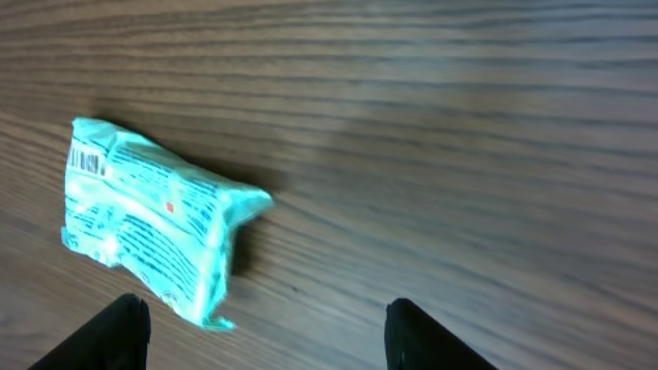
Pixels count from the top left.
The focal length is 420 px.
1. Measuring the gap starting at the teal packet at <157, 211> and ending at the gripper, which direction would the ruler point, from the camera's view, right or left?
right
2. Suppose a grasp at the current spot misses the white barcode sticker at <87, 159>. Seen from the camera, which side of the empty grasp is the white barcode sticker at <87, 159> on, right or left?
left
